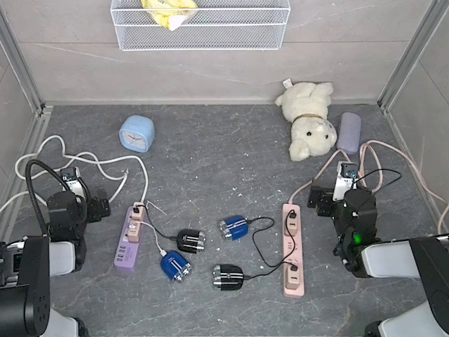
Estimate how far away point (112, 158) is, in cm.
109.0
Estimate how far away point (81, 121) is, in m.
1.192
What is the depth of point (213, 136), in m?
1.143
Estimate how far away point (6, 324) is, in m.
0.442
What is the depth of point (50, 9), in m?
1.008
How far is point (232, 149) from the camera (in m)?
1.113
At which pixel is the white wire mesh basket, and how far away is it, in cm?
(225, 18), 90.8 cm
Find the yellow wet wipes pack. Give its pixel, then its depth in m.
(167, 1), 0.881 m
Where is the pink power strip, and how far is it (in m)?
(291, 222), 0.876 m
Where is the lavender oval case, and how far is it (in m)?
(349, 124), 1.140 m
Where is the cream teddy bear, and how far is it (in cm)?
(305, 103), 111.0 cm
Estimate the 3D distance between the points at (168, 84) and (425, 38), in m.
0.777
